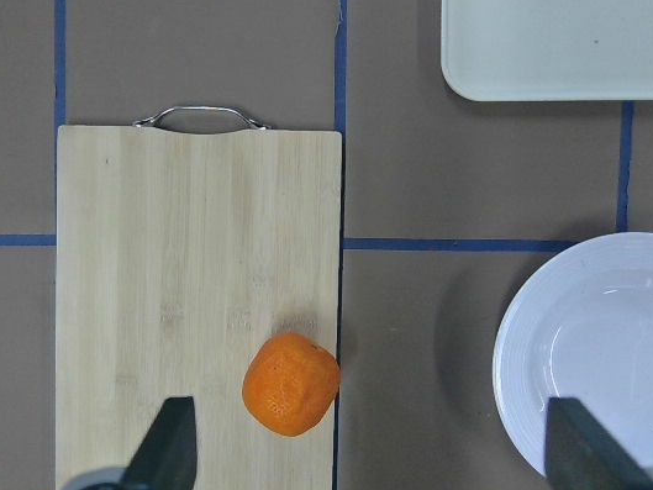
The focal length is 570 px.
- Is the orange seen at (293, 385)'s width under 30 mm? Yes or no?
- No.
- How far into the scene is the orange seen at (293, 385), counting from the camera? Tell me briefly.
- I'd estimate 425 mm.
